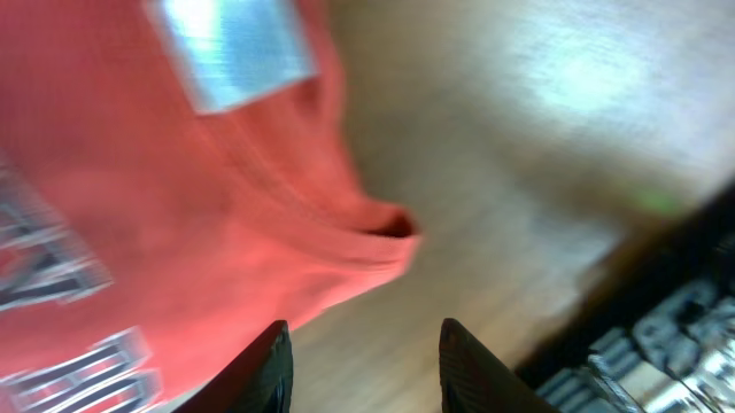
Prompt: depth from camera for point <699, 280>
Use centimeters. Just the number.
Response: 25.2

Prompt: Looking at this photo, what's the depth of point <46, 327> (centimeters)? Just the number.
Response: 12.5

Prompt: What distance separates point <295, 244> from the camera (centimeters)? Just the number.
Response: 15.2

